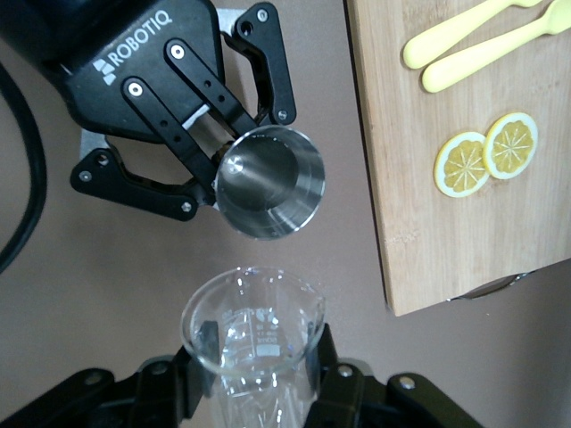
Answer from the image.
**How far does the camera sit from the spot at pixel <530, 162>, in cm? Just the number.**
32.1

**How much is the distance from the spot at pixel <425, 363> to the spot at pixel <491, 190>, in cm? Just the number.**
22.8

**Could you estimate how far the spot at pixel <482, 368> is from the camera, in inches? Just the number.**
17.6

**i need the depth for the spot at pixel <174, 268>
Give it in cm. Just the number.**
30.7

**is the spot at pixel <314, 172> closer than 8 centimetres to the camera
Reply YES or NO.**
NO.

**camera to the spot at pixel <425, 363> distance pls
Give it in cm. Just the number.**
42.1

